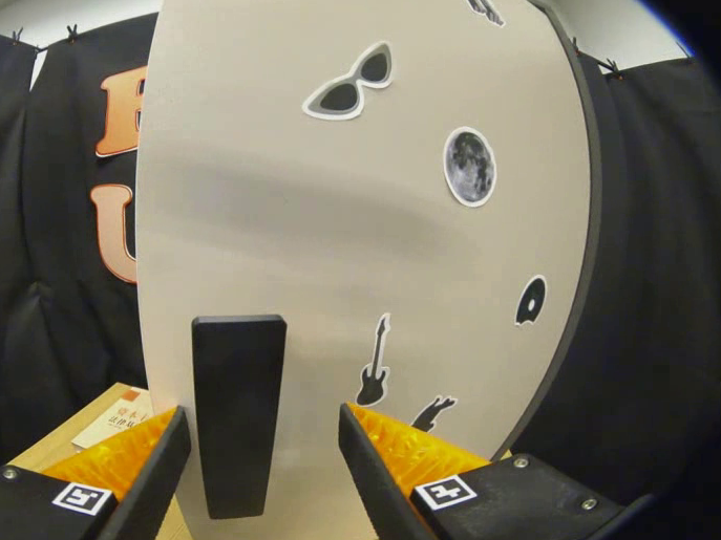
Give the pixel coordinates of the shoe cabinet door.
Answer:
[355,223]

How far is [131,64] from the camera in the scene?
24.82 inches

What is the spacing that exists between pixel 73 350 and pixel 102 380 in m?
0.14

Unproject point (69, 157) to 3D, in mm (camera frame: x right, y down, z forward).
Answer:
(-783, -380, 657)

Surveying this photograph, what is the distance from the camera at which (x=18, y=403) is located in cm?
55.1

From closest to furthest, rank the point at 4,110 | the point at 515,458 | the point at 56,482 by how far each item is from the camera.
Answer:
the point at 56,482 < the point at 515,458 < the point at 4,110

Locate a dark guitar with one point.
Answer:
(375, 371)

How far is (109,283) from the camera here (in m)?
0.74

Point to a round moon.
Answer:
(468,166)

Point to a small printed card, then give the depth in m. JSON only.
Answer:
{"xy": [123, 416], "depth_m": 0.510}

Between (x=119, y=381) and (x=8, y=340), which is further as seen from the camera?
(x=119, y=381)

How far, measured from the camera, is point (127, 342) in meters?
0.78

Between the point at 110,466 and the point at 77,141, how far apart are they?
1.03 metres

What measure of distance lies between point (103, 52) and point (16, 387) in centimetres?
122.9

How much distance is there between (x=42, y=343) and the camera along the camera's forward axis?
663 mm

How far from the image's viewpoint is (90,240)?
2.349 ft

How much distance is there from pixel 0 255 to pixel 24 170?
0.31 metres

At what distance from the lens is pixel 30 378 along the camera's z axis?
612mm

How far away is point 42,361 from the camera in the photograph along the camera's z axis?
654 millimetres

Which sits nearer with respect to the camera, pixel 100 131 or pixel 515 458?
pixel 515 458

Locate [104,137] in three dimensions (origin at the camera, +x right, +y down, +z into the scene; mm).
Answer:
(-649, -420, 661)
